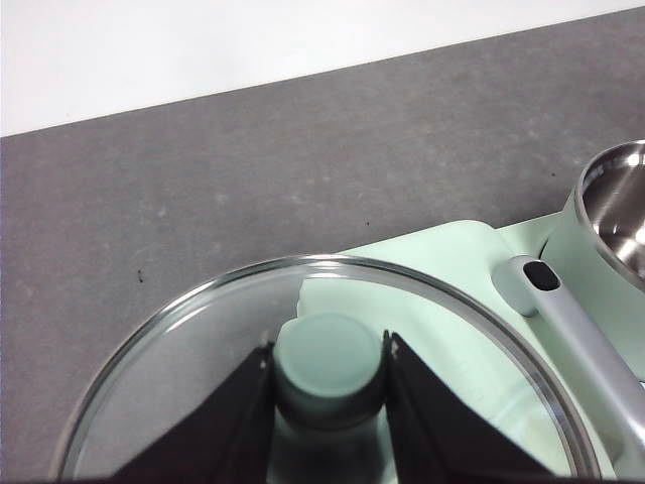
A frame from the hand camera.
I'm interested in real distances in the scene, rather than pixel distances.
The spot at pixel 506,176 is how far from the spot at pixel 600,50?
0.330 meters
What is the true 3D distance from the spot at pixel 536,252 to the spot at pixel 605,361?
0.147 meters
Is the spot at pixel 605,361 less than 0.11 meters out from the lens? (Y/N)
N
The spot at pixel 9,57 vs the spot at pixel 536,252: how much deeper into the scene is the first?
0.125 meters
